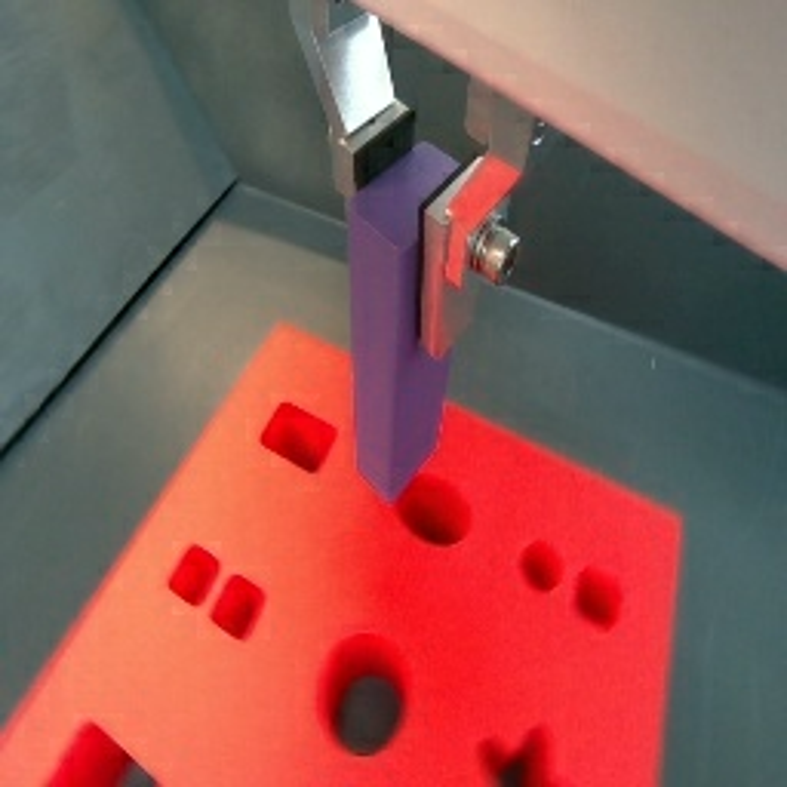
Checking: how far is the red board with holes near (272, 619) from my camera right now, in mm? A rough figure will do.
204
